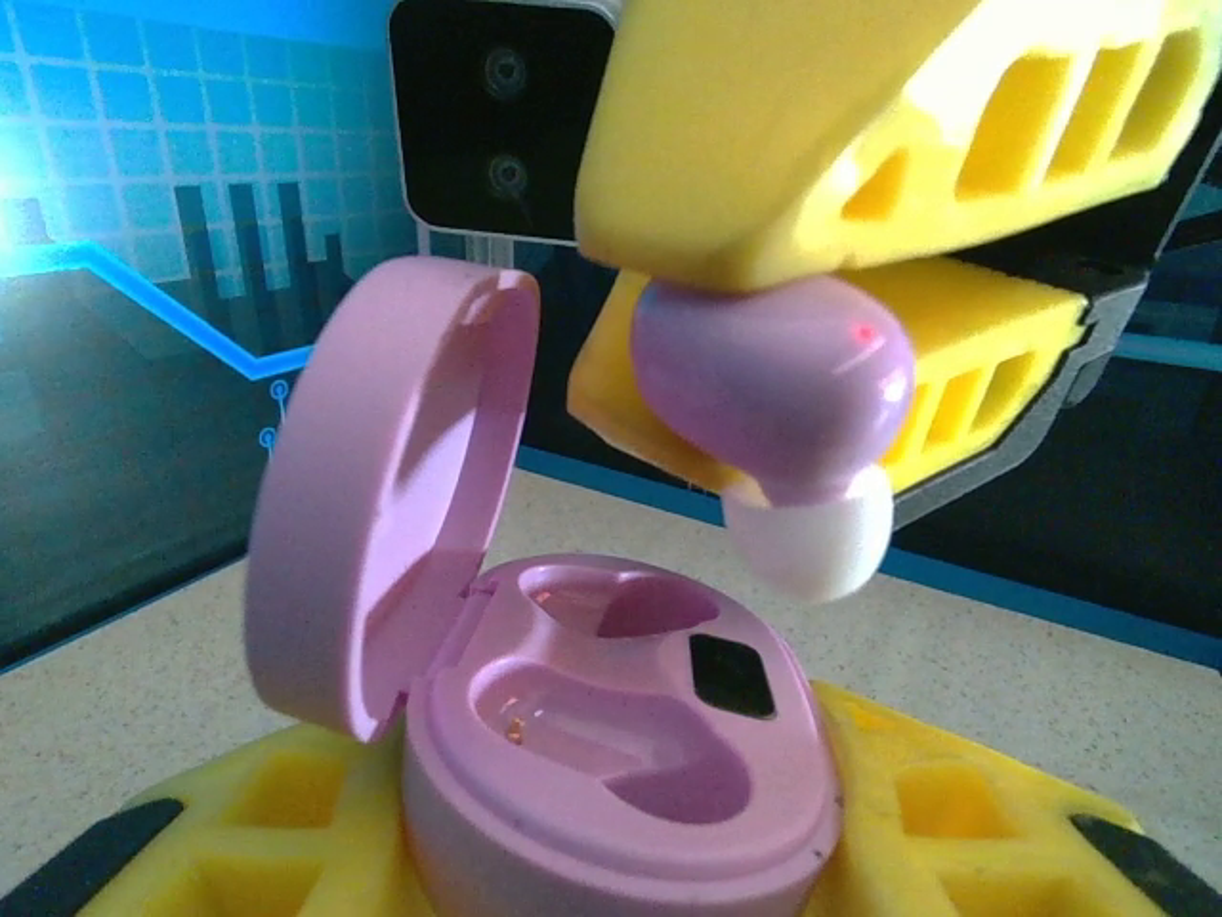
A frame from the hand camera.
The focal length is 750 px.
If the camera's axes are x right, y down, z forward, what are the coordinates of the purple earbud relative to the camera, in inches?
(0.4, -0.2, 1.8)

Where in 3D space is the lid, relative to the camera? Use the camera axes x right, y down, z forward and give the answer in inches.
(-0.6, 0.0, 2.0)

